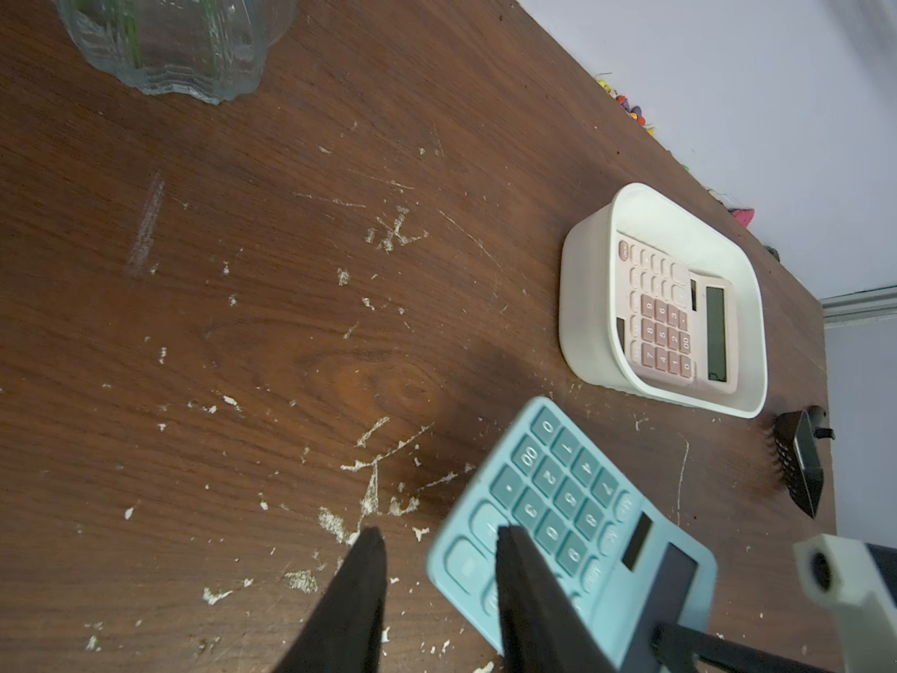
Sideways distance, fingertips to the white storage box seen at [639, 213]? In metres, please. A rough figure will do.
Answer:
Right: 0.18 m.
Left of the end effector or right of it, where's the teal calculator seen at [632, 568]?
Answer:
Right.
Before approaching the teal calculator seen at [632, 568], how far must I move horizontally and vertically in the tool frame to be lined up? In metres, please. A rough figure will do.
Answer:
Right: 0.11 m, down: 0.12 m.
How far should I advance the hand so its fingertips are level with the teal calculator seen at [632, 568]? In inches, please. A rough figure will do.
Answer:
3 in.
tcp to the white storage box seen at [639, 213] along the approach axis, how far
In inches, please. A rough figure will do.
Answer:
11 in.
